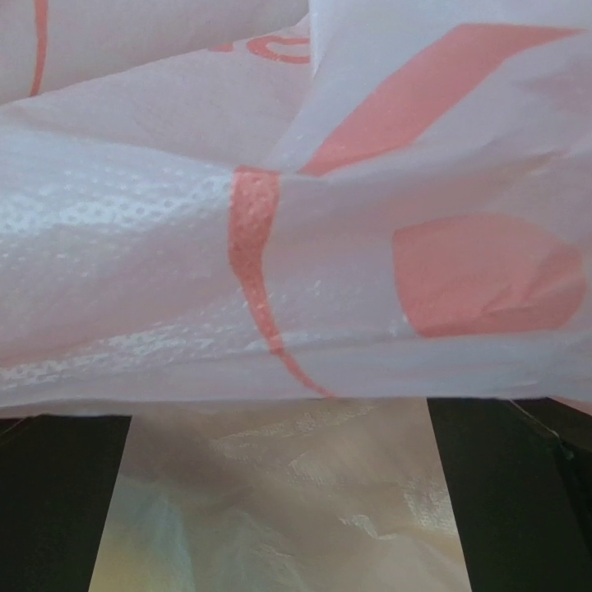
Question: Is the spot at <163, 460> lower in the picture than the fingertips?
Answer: Yes.

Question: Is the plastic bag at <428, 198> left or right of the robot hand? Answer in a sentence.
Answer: With the gripper as reference, the plastic bag at <428, 198> sits to the right.

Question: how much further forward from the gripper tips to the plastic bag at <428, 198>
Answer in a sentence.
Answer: Depth-wise, along the approach, the plastic bag at <428, 198> lies in front of the fingers by 0.044 metres.

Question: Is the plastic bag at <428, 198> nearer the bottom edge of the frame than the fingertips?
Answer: No.

